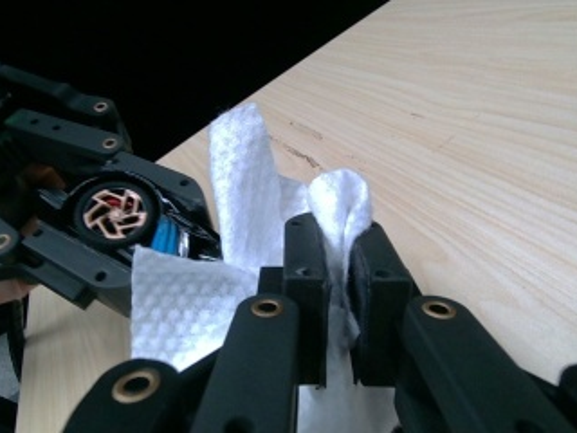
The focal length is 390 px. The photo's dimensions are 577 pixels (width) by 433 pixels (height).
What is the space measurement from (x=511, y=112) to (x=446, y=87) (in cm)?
6.6

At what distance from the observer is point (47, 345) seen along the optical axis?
0.954 ft

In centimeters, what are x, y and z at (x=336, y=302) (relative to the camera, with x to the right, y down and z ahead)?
(1.1, 2.0, 9.0)

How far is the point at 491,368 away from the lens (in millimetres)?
54

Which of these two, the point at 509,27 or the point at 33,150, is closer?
the point at 33,150

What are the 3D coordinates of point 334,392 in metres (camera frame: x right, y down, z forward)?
(0.010, 0.039, 0.086)

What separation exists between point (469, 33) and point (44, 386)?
1.445 ft

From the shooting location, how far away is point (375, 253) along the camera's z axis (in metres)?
0.083

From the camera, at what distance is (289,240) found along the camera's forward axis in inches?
3.49

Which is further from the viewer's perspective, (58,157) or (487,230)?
(487,230)

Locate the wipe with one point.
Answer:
(251, 208)

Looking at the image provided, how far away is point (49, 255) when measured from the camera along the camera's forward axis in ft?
0.367

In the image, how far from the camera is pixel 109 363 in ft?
0.819

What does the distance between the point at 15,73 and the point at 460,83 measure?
0.942 feet

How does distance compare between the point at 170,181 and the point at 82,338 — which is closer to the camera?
the point at 170,181

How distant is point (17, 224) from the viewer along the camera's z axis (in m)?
0.165

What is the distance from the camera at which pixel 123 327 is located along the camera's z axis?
268 millimetres

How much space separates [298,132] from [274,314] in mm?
303
